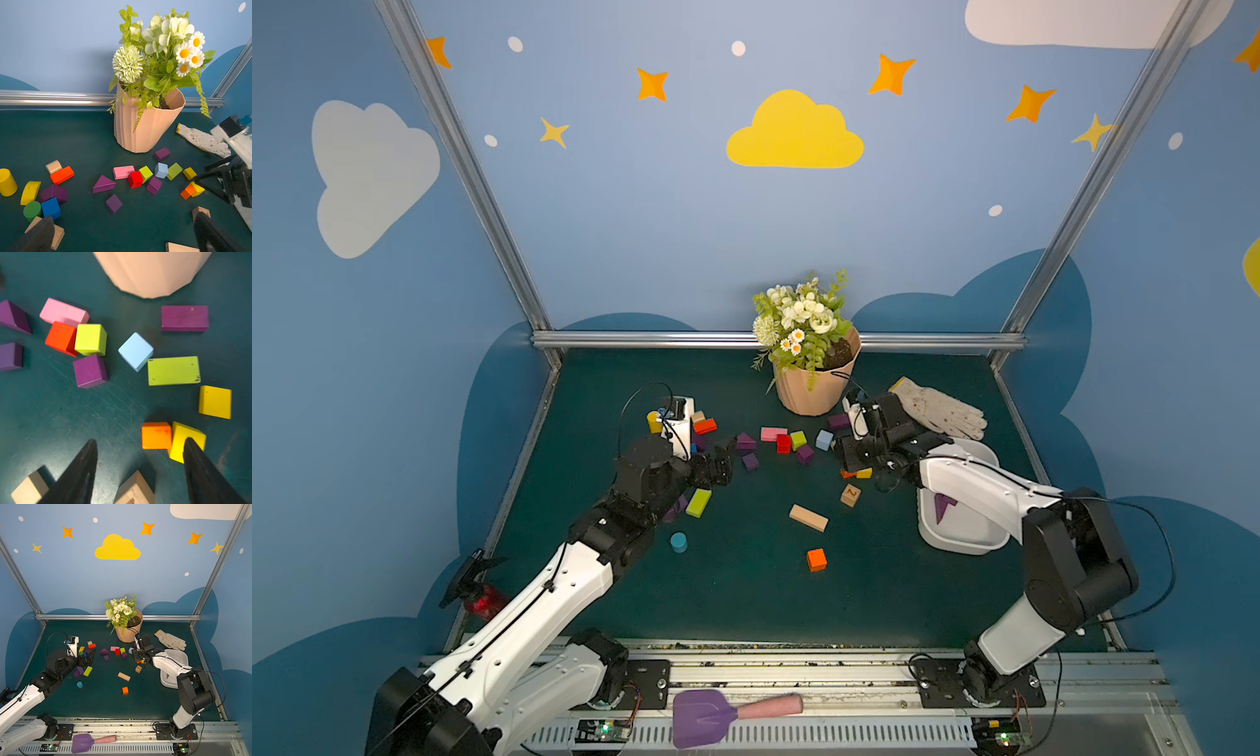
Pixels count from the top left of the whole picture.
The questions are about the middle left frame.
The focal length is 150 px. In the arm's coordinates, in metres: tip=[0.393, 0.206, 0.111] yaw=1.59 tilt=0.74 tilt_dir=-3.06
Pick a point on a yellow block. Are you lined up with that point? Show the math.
Yellow block: at (180, 437)
Going straight down, the gripper lands at: (141, 433)
Error right in the picture ≈ 0.040 m
Error up in the picture ≈ -0.002 m
Picture right, in the arm's axes = (cos(yaw), sin(yaw)) = (cos(1.59), sin(1.59)) = (-0.019, 1.000)
Picture up, in the arm's axes = (-sin(yaw), cos(yaw)) = (-1.000, -0.019)
Move = error right * picture right + error up * picture up = 0.040 * (-0.019, 1.000) + (-0.002) * (-1.000, -0.019) = (0.001, 0.040) m
Target = tip + move = (0.393, 0.206) + (0.001, 0.040) = (0.394, 0.246) m
Length of the move = sqrt(0.001^2 + 0.040^2) = 0.040 m
Lined up (within 0.02 m)? 0.040 >= 0.02, so no
